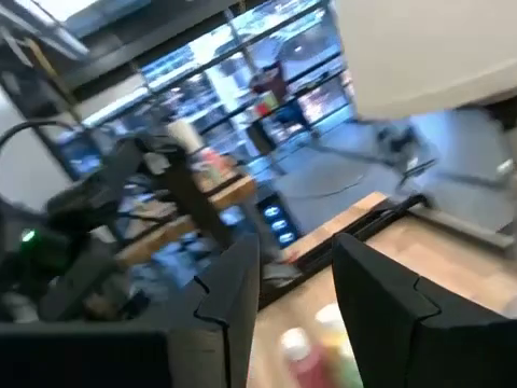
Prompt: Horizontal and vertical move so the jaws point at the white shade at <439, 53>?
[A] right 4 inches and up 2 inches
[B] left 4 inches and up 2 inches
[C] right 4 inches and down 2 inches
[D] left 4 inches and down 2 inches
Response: A

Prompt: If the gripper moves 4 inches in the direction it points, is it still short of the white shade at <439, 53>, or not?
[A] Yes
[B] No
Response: A

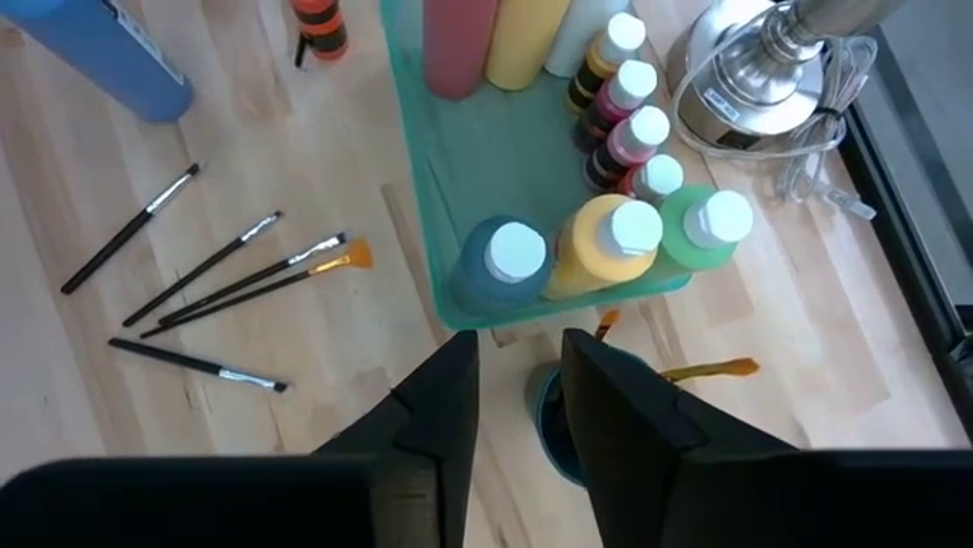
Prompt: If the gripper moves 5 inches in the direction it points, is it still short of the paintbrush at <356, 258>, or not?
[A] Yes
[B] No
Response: A

